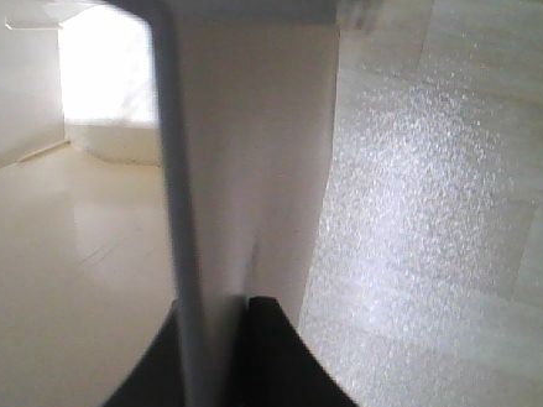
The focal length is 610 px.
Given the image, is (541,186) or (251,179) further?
(541,186)

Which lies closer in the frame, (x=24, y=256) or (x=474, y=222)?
(x=24, y=256)

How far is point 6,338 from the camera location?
0.873 ft

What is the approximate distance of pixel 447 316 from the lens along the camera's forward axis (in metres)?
0.803

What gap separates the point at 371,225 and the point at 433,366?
196 mm

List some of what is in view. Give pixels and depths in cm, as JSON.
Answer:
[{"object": "thin wall", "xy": [175, 222], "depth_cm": 7.1}]

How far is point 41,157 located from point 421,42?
529mm

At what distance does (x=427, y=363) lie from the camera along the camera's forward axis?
811mm

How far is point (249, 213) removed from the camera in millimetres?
112

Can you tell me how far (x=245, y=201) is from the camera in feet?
0.345

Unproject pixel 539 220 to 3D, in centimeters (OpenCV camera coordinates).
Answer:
(32.7, 2.1, 78.1)

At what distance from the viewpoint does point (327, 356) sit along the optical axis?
0.824 m

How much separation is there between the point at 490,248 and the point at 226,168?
75.9 centimetres

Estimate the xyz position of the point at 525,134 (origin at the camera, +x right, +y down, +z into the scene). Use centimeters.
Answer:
(30.8, -8.5, 77.5)

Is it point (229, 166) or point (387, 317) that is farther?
point (387, 317)

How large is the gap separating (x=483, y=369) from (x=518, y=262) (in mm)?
142

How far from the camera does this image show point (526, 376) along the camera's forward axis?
0.799 meters

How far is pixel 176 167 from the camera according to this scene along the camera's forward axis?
0.066m
